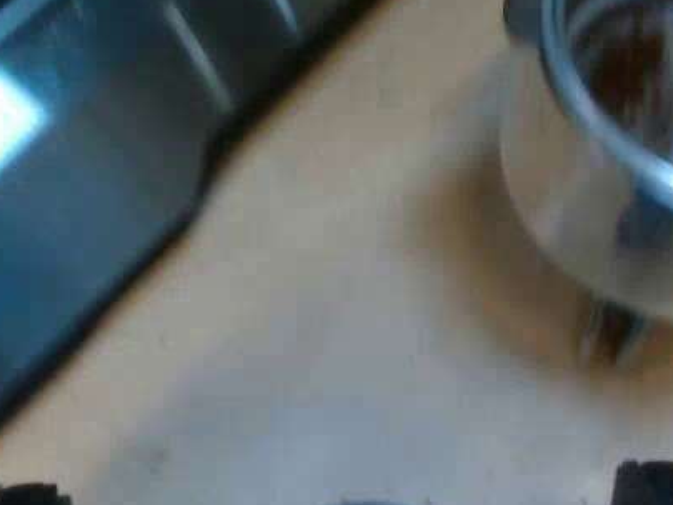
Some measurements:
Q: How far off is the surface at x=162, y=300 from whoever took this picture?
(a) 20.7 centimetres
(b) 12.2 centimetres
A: a
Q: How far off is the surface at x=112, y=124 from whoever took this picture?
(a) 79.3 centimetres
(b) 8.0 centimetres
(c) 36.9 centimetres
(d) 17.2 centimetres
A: d
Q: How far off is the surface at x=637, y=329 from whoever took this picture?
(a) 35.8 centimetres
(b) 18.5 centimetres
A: b
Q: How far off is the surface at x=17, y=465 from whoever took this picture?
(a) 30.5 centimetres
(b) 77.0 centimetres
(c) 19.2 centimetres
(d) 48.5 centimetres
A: c
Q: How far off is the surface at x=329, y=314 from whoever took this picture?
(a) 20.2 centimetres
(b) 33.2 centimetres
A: a
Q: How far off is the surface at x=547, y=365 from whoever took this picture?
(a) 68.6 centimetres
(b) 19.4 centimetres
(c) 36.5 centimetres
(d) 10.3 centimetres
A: b
